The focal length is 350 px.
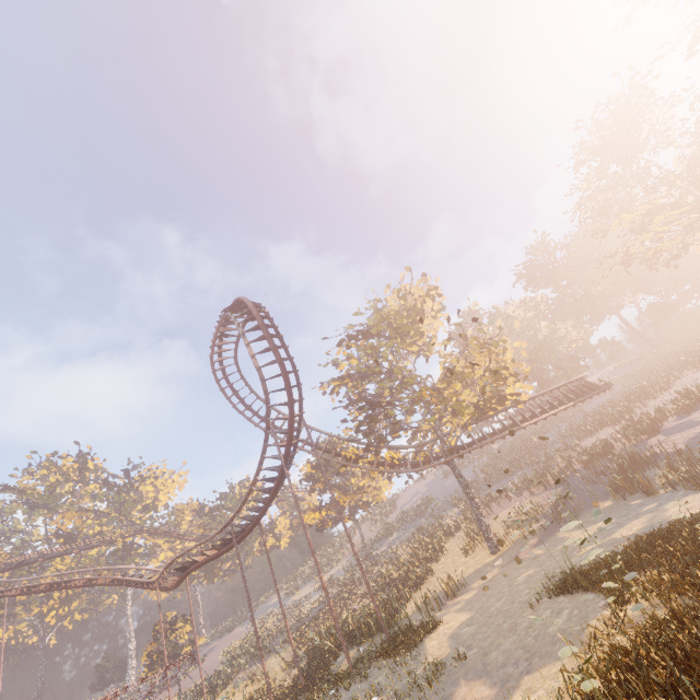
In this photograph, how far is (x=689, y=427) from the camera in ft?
73.5

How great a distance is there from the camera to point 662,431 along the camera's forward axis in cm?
2473

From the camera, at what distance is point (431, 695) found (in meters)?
10.2

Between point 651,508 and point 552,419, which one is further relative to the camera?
point 552,419

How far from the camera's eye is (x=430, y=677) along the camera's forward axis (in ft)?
35.1

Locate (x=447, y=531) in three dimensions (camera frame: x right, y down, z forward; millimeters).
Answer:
(9640, 17827, 34469)

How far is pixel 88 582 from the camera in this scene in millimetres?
29188

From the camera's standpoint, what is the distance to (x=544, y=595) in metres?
11.9

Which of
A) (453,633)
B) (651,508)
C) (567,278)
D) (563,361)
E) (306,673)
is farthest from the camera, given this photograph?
(567,278)

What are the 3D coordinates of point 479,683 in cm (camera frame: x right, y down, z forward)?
(344, 883, 928)

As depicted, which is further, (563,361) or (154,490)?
(154,490)

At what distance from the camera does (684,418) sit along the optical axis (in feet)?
80.3

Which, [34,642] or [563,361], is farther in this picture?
[34,642]

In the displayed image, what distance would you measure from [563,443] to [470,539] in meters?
18.8

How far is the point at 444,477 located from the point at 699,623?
201ft

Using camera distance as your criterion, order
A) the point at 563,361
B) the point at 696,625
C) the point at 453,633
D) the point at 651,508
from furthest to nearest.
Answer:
the point at 563,361
the point at 651,508
the point at 453,633
the point at 696,625

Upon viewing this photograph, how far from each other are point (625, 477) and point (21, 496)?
3289 inches

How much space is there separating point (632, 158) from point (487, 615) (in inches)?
1715

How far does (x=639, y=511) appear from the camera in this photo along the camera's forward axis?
53.5ft

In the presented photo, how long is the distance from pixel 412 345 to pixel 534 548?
1542 cm

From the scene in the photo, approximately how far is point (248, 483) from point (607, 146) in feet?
225

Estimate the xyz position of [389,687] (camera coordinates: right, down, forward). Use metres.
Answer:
(1.34, 11.37, 11.79)

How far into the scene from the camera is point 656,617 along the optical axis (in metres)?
6.47
